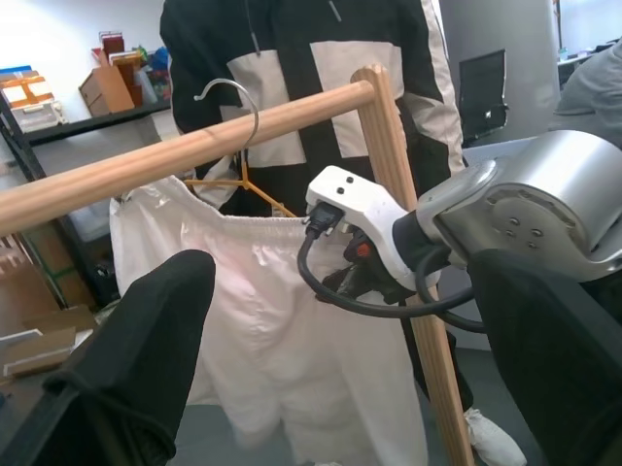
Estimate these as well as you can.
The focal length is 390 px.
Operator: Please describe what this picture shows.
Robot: A pale garment hangs from a clothes rack in a cluttered room, with black gripper fingers in the foreground, a silver and white robot arm on the right and a person standing behind.
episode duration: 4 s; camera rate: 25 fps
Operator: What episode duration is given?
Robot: The episode duration is 4 s.
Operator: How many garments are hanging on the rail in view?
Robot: There is one garment hanging on the rail.
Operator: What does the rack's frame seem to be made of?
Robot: It seems to be made of light-coloured wood.
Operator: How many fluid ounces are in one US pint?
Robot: 16 US fluid ounces
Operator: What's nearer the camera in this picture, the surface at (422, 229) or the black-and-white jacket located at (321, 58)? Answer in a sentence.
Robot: Of the surface at (422, 229) and the black-and-white jacket located at (321, 58), the lower depth value goes to the surface at (422, 229).
